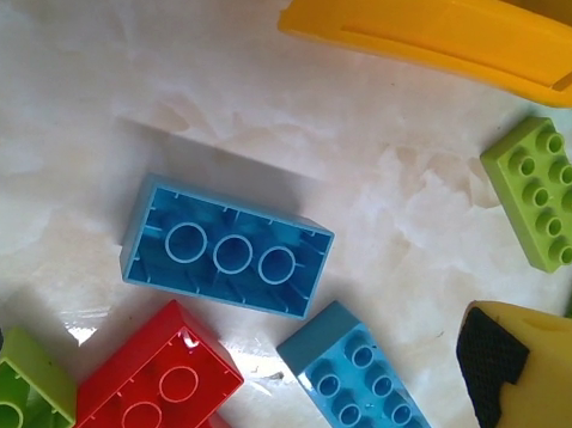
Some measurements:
how far forward must the claw go to be level with the upturned blue lego located at <229, 248>
Measure in inches. -> 2.2
